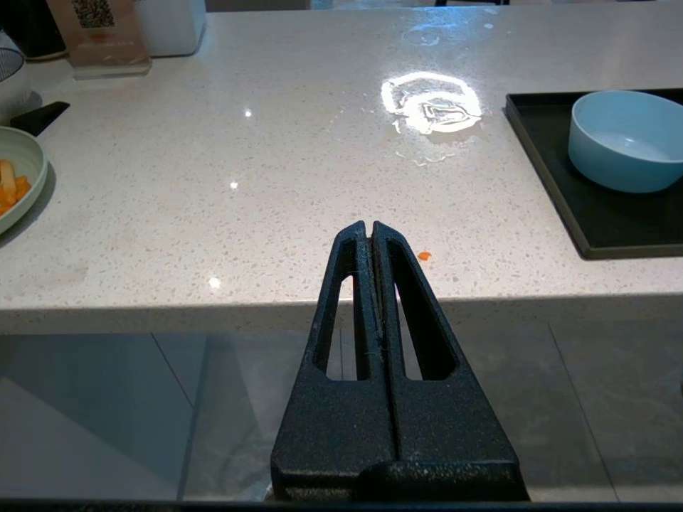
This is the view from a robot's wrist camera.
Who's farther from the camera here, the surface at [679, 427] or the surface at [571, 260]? surface at [679, 427]
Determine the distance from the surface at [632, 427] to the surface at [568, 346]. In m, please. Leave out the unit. 0.236
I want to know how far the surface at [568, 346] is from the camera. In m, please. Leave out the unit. 1.269
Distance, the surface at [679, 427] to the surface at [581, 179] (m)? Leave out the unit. 1.004
